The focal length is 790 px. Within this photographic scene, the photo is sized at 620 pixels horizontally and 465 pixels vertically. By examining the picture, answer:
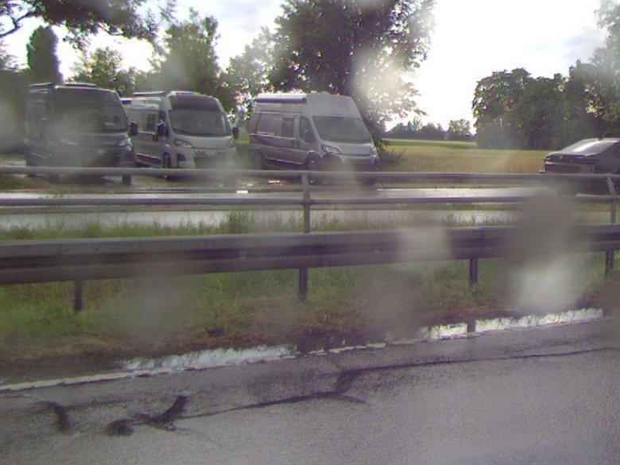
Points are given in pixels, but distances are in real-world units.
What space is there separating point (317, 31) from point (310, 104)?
36.7 feet

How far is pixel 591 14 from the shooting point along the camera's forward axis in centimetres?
3219

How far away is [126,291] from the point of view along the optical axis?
8.32 meters

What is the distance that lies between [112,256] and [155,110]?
1831 cm

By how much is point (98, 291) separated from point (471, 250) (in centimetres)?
363

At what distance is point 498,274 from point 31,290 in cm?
497

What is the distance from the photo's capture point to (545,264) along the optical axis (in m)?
10.2

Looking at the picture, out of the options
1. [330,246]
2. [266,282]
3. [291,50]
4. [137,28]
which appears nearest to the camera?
[330,246]

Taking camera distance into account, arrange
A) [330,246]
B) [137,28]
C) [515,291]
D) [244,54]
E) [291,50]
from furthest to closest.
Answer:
[244,54] > [291,50] > [137,28] > [515,291] > [330,246]

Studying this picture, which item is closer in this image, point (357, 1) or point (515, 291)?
point (515, 291)

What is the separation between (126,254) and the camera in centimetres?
668

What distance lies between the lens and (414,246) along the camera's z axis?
7716mm

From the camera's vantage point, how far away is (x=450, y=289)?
317 inches

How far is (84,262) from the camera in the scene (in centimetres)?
656

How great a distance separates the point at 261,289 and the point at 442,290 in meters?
1.85

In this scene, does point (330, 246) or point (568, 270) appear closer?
point (330, 246)

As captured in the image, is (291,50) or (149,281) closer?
(149,281)

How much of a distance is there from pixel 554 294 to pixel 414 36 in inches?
1136

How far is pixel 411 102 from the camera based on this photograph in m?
37.1

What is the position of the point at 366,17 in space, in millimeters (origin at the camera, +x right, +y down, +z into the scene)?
(2560, -9290, 34835)

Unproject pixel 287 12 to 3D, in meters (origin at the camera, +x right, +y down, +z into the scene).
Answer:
(-0.96, -9.41, 34.96)

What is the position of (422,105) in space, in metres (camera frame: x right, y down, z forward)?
(5.35, -5.83, 37.02)

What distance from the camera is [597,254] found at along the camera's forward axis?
10.1 m
